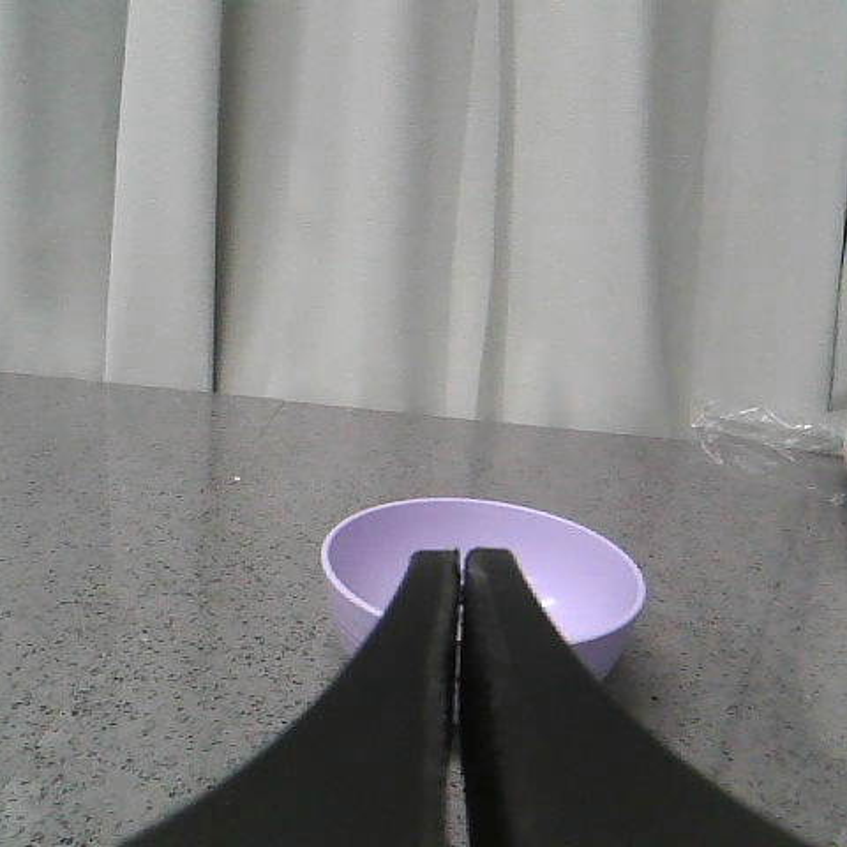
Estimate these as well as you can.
(1) Does reaching the bowl mean moving the hand left or right?
Solution: Right, I think.
(2) How far ahead of the fingertips is the bowl, measured along the gripper's pointing direction in millimeters?
Solution: Roughly 235 mm ahead of the tips.
